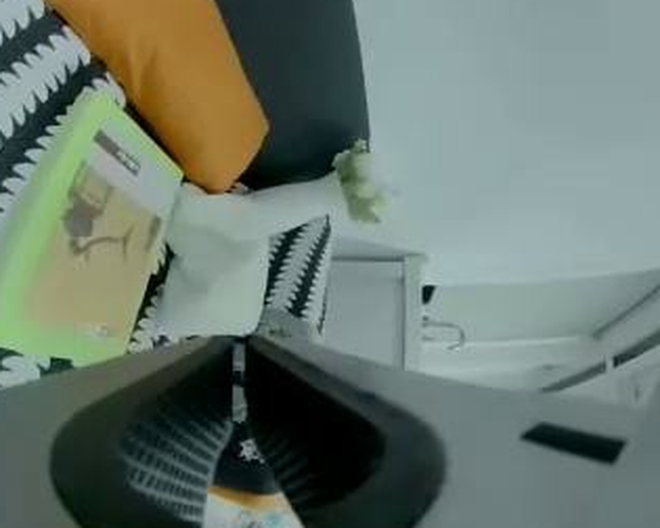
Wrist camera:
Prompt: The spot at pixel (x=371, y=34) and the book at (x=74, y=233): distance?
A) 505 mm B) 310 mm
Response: A) 505 mm

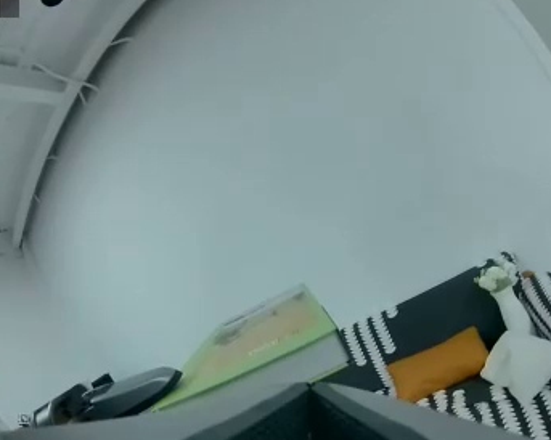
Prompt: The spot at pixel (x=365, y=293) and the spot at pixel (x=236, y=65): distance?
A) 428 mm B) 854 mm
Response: B) 854 mm

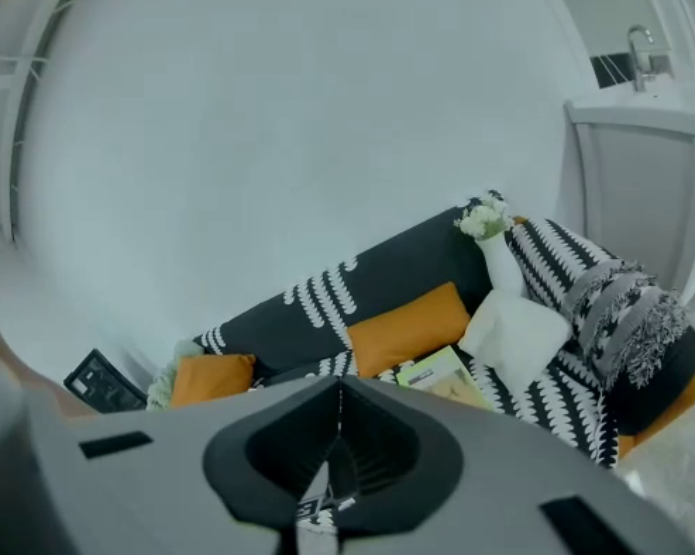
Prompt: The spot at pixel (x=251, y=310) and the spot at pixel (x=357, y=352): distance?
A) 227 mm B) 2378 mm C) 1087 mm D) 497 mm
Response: D) 497 mm

